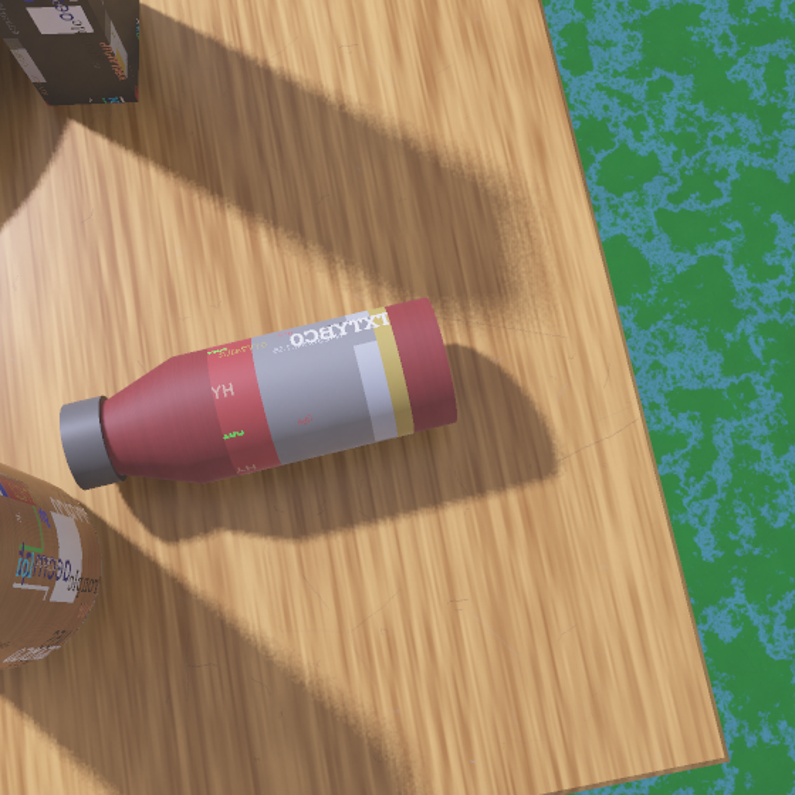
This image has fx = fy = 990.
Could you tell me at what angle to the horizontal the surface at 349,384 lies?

16°

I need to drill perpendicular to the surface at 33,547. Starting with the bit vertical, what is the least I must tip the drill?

90°

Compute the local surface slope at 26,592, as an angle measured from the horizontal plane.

90°

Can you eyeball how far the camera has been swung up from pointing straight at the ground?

13°

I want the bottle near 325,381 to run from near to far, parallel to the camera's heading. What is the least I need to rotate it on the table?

76°

